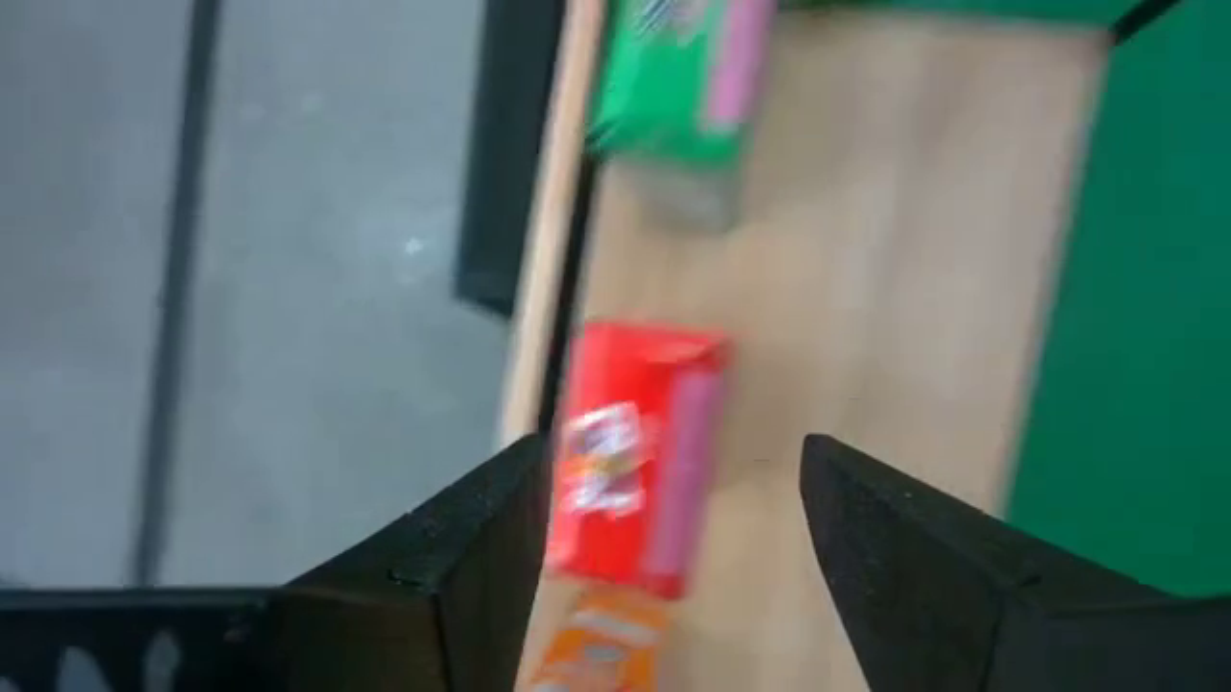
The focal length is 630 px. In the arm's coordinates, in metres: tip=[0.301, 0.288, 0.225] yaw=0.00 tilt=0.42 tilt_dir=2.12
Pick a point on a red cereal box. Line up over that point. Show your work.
Red cereal box: at (643, 395)
Spot straight below the gripper: (707, 427)
Offset right in the image ≈ -0.016 m
Offset up in the image ≈ 0.009 m
Image right, in the arm's axes = (cos(yaw), sin(yaw)) = (cos(0.00), sin(0.00)) = (1.000, 0.000)
Image up, in the arm's axes = (-sin(yaw), cos(yaw)) = (0.000, 1.000)
Move = offset right * image right + offset up * image up = -0.016 * (1.000, 0.000) + 0.009 * (0.000, 1.000) = (-0.016, 0.009) m
Target = tip + move = (0.301, 0.288) + (-0.016, 0.009) = (0.285, 0.297) m
Distance to move = sqrt((-0.016)^2 + 0.009^2) = 0.018 m
Already lined up (within 0.02 m)? 0.018 < 0.02, so yes
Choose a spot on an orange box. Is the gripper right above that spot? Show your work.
Orange box: at (604, 650)
Spot straight below the gripper: (707, 427)
Offset right in the image ≈ -0.048 m
Offset up in the image ≈ -0.099 m
Image right, in the arm's axes = (cos(yaw), sin(yaw)) = (cos(0.00), sin(0.00)) = (1.000, 0.000)
Image up, in the arm's axes = (-sin(yaw), cos(yaw)) = (0.000, 1.000)
Move = offset right * image right + offset up * image up = -0.048 * (1.000, 0.000) + (-0.099) * (0.000, 1.000) = (-0.048, -0.099) m
Target = tip + move = (0.301, 0.288) + (-0.048, -0.099) = (0.253, 0.189) m
Distance to move = sqrt((-0.048)^2 + (-0.099)^2) = 0.110 m
Lined up (within 0.02 m)? 0.110 >= 0.02, so no
